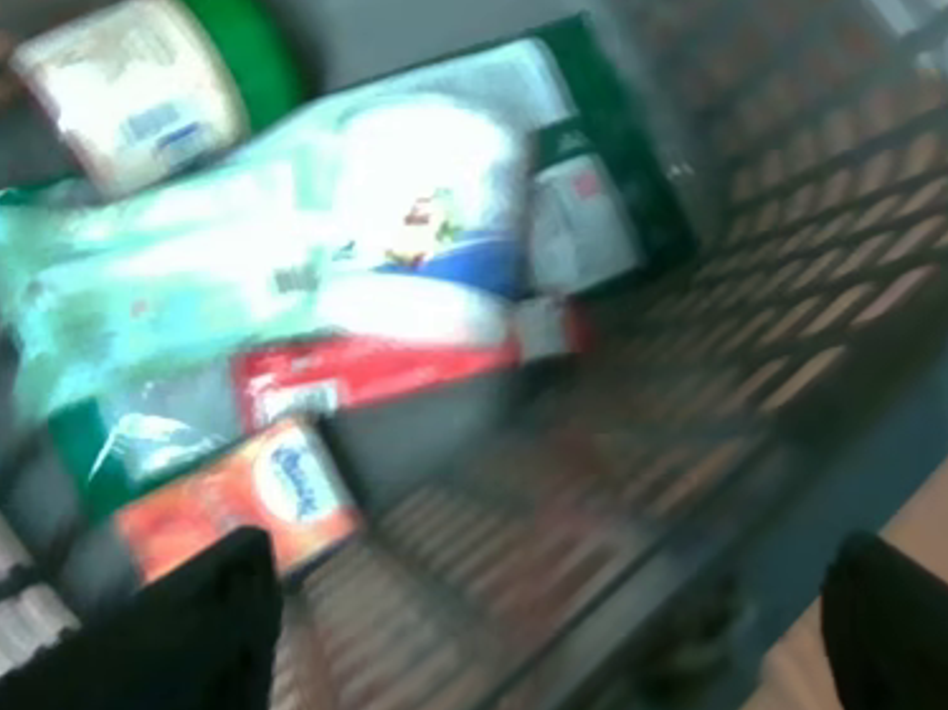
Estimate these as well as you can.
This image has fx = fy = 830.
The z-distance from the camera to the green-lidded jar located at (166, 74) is 30.7 centimeters.
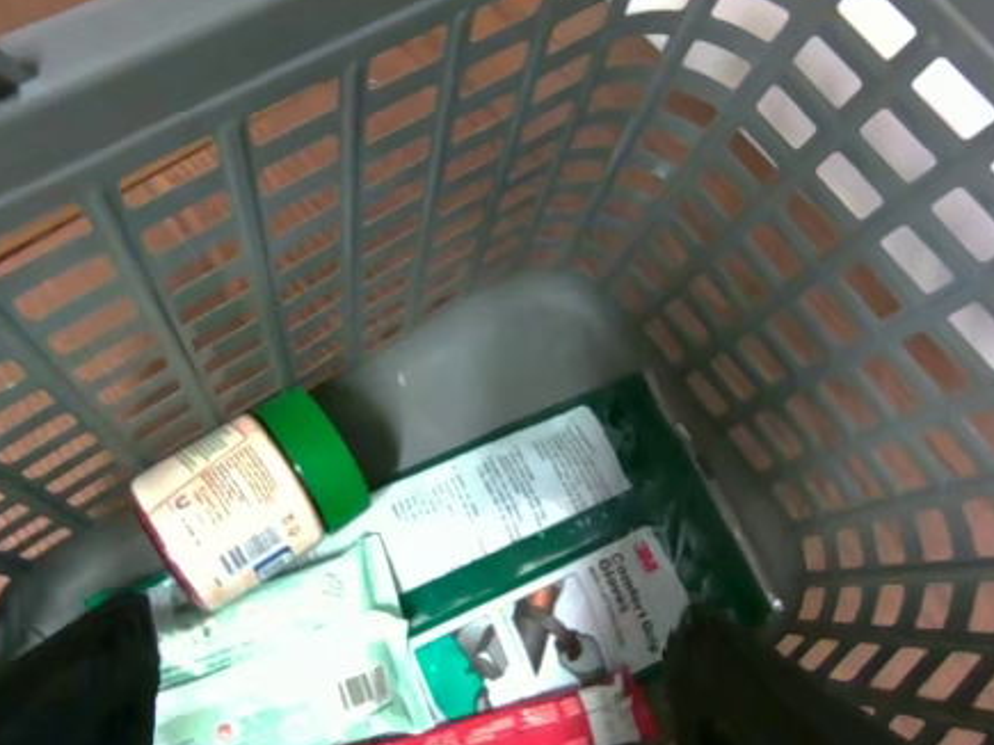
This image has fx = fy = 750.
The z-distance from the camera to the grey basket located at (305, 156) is 21.1 centimeters.
